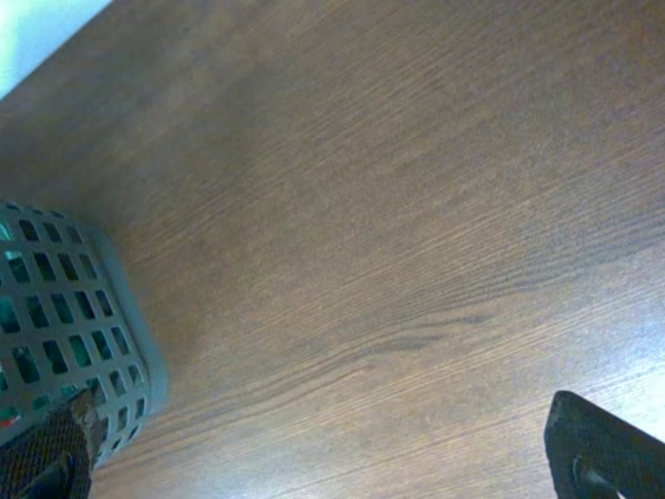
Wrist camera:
Question: Determine whether the spot at (x=631, y=221) or the spot at (x=399, y=445) is closer to the camera.
Answer: spot at (x=631, y=221)

Question: What's the camera's distance to the spot at (x=543, y=466) in centimeters? Leave out the unit.
Answer: 33.0

Question: Please compare the spot at (x=243, y=119) and the spot at (x=14, y=337) and say which is nearer to the camera.
Answer: spot at (x=14, y=337)

Question: From where the camera is, is the spot at (x=194, y=477) the more distant one compared to the spot at (x=564, y=74)?
Answer: yep

